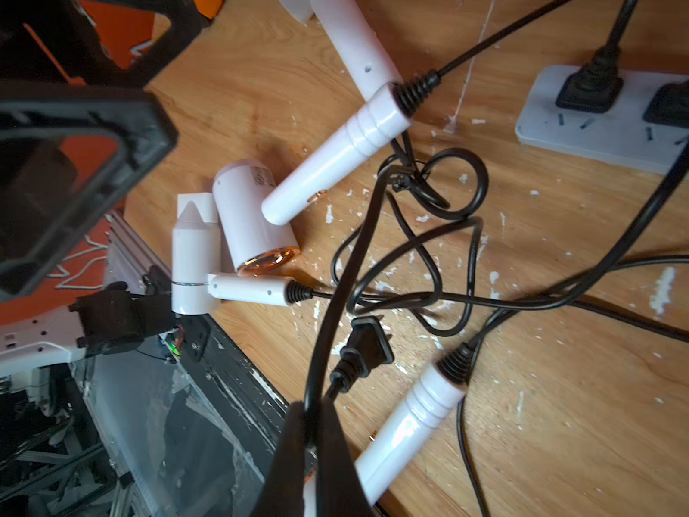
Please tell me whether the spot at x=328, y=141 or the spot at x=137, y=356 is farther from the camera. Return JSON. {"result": "spot at x=137, y=356"}
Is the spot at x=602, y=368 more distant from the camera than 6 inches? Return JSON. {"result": true}
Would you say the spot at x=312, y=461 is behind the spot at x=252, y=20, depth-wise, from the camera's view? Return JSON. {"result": false}
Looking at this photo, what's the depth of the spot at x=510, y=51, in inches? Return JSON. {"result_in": 9.3}
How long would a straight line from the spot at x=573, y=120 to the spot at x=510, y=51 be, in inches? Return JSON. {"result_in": 3.1}
